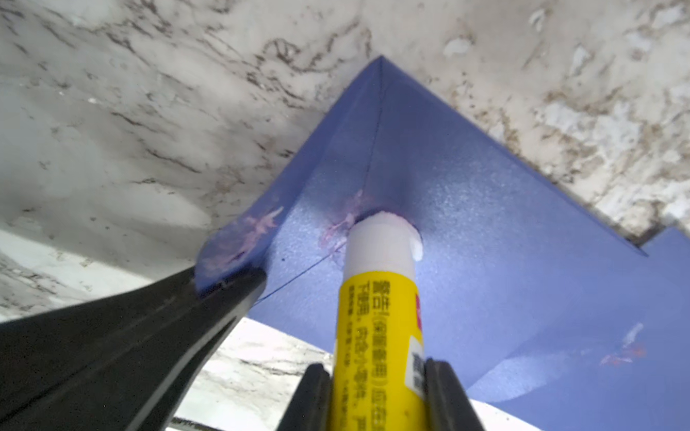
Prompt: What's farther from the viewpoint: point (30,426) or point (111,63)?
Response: Point (111,63) is further.

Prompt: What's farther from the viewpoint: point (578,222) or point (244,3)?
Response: Point (578,222) is further.

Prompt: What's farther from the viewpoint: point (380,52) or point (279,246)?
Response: Point (279,246) is further.

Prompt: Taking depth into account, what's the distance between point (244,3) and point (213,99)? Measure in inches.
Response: That's roughly 1.1in.

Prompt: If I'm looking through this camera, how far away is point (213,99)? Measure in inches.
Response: Approximately 4.2in.

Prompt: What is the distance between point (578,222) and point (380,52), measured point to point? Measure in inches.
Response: About 3.3in.

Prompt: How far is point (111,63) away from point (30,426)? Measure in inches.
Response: Around 3.4in, point to point.

